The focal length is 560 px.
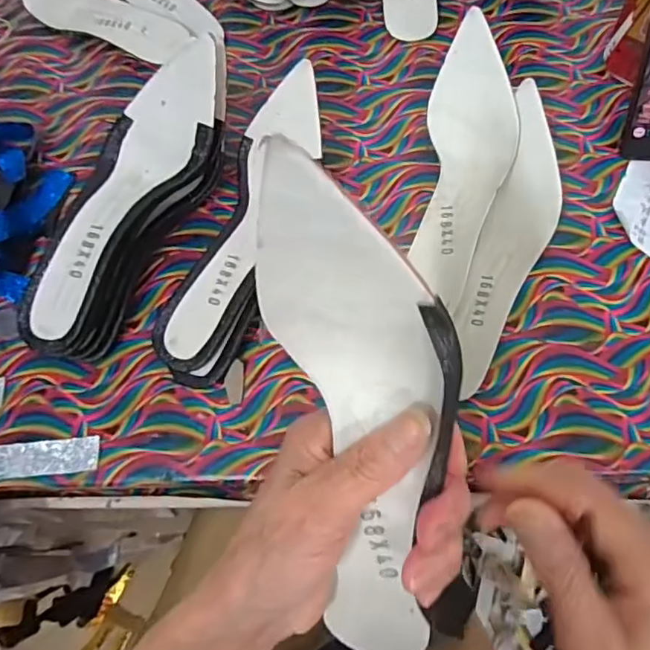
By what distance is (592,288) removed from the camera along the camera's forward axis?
1.392 ft

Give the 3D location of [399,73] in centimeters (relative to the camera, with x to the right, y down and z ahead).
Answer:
(7.3, -24.4, 51.7)

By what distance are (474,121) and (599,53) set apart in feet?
0.573

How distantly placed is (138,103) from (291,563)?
0.370 meters

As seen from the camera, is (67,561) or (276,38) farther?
(67,561)

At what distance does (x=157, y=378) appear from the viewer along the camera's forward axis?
46.4 centimetres

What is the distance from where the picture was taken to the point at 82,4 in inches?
23.42

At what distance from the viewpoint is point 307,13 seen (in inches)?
22.15

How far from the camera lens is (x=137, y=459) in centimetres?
44.6

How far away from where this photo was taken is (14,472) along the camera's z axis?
1.489 feet

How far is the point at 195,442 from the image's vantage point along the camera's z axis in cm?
44.5

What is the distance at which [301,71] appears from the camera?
1.474 ft

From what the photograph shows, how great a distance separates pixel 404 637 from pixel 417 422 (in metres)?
0.117

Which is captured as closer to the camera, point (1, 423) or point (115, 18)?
point (1, 423)

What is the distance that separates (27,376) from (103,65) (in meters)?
0.317

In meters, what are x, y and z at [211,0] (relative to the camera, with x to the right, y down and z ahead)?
(-0.120, -0.347, 0.583)

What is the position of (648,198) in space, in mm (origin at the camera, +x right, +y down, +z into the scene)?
(272, -105, 431)

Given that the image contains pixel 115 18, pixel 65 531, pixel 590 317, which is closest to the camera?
pixel 590 317

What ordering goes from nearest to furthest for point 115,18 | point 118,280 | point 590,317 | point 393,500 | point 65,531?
point 393,500 → point 590,317 → point 118,280 → point 115,18 → point 65,531

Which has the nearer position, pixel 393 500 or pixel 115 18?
pixel 393 500

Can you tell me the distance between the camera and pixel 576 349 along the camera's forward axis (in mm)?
414

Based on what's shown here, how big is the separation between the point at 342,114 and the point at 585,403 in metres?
0.329

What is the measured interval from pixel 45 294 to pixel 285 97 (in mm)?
238
